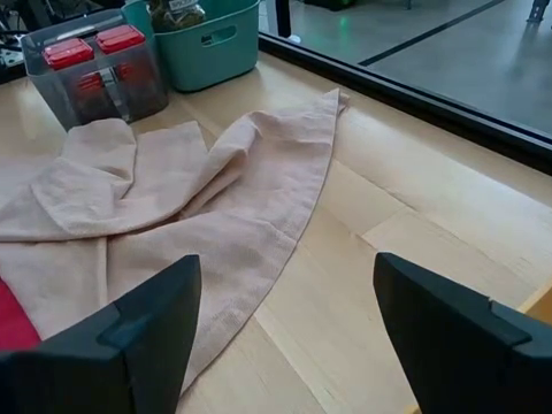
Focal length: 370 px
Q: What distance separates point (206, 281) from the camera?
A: 247 mm
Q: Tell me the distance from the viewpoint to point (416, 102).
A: 384 mm
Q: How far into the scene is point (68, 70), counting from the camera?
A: 383 mm
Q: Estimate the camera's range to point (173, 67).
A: 465 mm
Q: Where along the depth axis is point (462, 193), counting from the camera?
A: 294 mm
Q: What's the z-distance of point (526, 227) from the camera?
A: 265 mm
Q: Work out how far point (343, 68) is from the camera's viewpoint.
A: 451 mm
